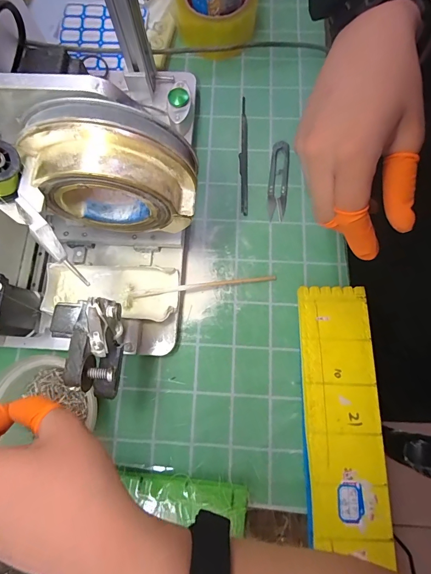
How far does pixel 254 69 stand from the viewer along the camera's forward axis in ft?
1.35

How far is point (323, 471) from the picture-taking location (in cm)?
30.1

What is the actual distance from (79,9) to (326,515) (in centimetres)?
64.0

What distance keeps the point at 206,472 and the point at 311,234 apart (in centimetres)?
27.0

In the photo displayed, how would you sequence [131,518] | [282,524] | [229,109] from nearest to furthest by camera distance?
1. [131,518]
2. [282,524]
3. [229,109]

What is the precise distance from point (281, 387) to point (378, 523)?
0.13 meters

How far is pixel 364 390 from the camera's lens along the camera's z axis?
0.32 meters

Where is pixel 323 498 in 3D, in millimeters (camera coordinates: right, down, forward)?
(94, 182, 298)

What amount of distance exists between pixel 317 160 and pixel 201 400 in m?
0.25

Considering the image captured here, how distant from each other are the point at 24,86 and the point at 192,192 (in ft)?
0.39

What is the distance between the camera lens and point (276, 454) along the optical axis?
12.93 inches

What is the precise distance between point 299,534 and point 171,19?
0.61 metres

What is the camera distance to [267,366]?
0.34 m

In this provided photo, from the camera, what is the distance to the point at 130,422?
33.4 cm

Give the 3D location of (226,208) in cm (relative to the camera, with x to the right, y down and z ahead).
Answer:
(1.3, -9.3, 37.8)

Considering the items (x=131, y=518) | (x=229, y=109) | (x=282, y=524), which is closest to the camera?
(x=131, y=518)

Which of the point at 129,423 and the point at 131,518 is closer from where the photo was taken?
the point at 131,518

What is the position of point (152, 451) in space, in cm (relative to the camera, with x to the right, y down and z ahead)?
(-6.1, 15.7, 32.7)

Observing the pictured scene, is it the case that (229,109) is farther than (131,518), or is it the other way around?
(229,109)

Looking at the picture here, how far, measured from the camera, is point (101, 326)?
0.736 feet

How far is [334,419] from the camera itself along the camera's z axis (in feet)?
1.02

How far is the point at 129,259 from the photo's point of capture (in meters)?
0.34

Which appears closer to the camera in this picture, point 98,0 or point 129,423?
point 129,423
